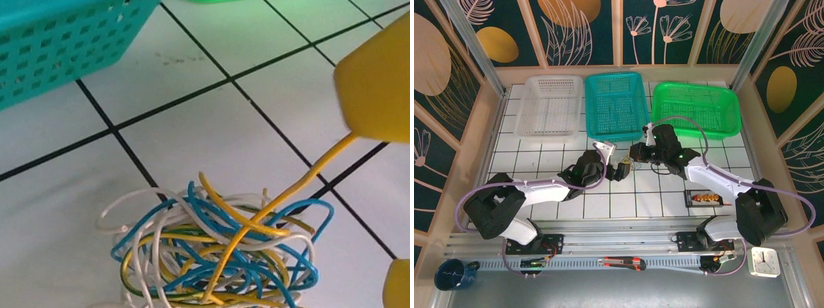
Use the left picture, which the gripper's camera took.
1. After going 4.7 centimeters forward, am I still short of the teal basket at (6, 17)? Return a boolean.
True
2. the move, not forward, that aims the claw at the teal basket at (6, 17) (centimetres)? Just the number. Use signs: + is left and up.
[5.6, 4.8]
